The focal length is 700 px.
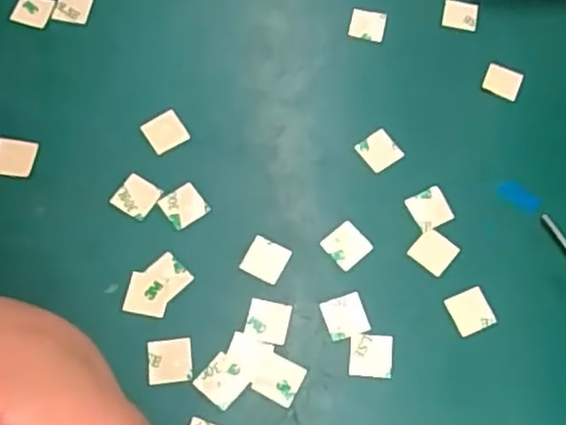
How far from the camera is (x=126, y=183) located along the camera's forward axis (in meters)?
0.281

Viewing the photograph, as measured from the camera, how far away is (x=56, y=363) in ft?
0.605

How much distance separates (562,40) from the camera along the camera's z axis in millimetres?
318

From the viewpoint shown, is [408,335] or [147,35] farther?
[147,35]

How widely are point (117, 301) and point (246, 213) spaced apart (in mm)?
59

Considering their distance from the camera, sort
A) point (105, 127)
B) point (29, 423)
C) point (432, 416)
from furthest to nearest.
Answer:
1. point (105, 127)
2. point (432, 416)
3. point (29, 423)

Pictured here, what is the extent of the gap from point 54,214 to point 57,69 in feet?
0.228

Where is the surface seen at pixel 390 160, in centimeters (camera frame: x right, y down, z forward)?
(4.5, -2.2, 28.9)

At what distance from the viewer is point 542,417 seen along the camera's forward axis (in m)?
0.249

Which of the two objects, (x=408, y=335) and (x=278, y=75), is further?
(x=278, y=75)

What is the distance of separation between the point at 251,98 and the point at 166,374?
121 millimetres

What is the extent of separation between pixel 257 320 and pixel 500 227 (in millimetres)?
104

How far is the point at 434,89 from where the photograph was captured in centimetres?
30.4

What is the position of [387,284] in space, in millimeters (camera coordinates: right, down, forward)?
(40, 28, 268)

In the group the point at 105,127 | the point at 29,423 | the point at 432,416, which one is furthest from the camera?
the point at 105,127

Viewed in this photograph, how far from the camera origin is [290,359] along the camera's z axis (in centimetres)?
25.4

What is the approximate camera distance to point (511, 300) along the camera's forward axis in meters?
0.266

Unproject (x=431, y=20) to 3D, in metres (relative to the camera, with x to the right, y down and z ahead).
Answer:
(0.068, -0.088, 0.319)

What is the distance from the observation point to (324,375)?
253 millimetres

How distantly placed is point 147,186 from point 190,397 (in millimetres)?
85

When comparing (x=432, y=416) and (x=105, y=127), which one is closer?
(x=432, y=416)

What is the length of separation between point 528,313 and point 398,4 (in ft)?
0.498

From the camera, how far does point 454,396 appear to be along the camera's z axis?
0.250m
